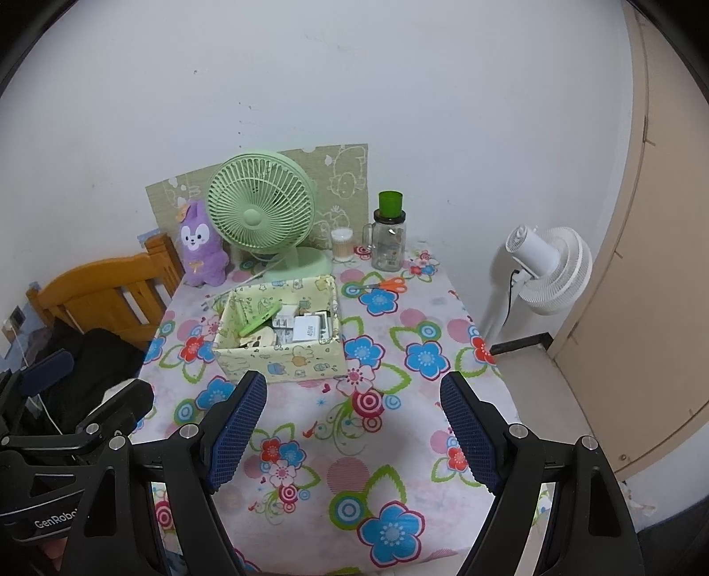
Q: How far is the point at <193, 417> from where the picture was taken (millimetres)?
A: 377 millimetres.
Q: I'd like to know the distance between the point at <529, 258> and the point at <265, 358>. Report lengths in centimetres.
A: 70.1 centimetres.
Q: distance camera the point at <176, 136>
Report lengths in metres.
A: 0.464 metres.
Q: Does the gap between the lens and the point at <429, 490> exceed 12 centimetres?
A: Yes.
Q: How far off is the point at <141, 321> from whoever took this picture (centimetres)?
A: 79.3 centimetres.
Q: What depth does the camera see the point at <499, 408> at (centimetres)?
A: 36.8 centimetres.
